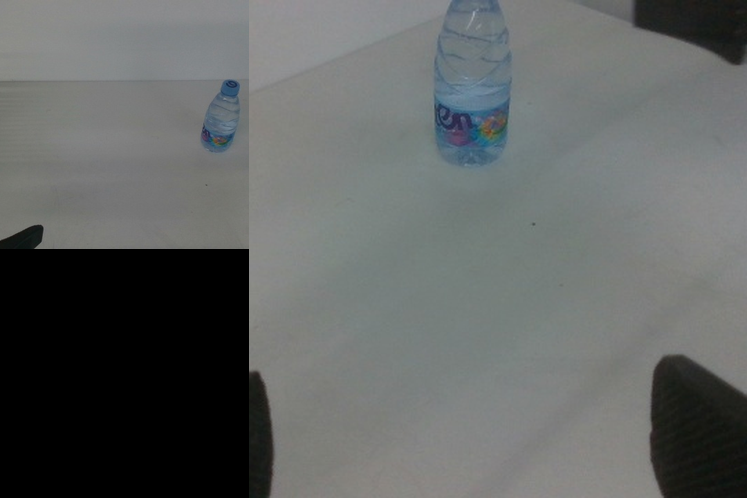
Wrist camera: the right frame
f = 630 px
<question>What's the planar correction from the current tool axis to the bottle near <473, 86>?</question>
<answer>right 1.8 centimetres, up 1.4 centimetres</answer>
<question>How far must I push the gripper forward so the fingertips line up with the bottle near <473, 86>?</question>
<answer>about 41.5 centimetres</answer>
